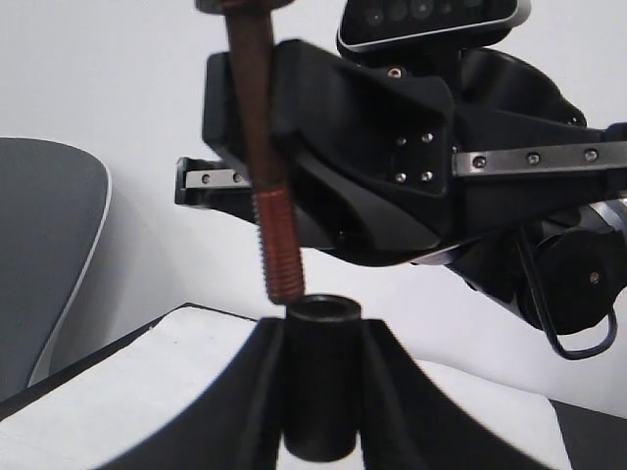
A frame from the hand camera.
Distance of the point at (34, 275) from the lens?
786 mm.
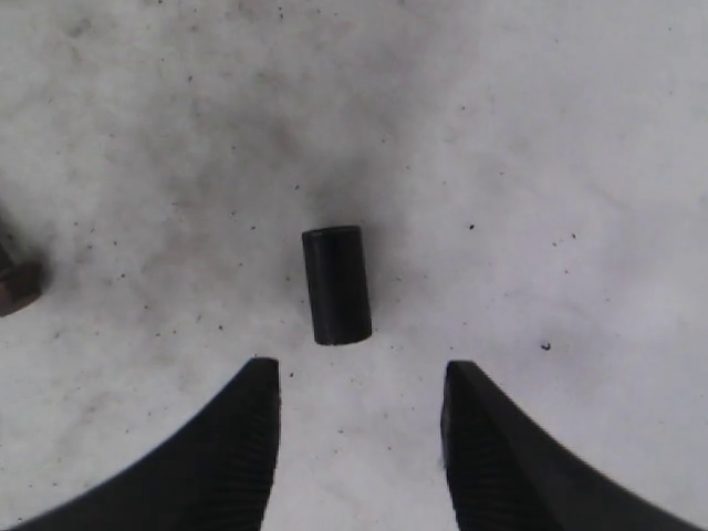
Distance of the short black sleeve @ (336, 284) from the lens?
155 mm.
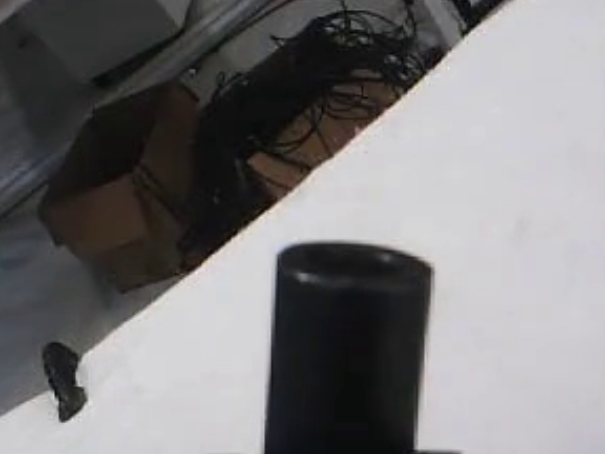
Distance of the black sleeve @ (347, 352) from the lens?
107 mm.
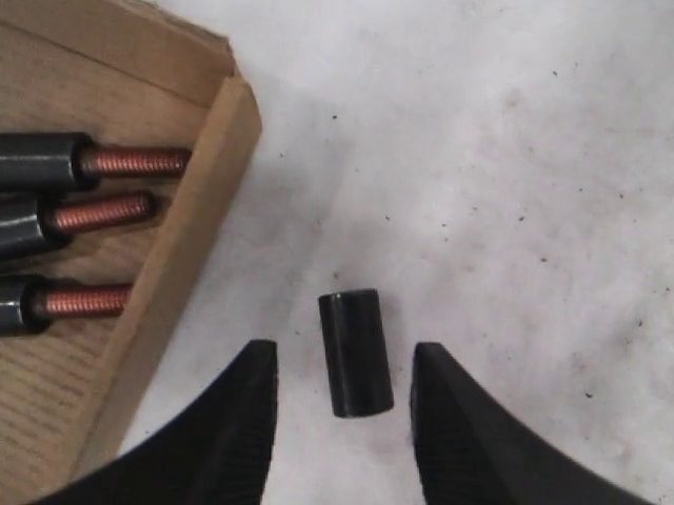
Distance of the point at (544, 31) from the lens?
169 mm.
